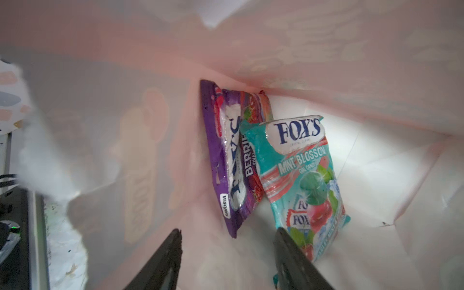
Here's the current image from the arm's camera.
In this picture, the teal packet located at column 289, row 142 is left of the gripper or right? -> right
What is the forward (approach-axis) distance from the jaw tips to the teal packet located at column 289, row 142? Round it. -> 0.08 metres
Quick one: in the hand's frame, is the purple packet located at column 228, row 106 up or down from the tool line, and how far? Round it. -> 0.05 metres up
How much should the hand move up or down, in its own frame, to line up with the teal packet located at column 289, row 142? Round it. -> 0.02 metres up
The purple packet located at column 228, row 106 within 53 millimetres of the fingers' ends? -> no
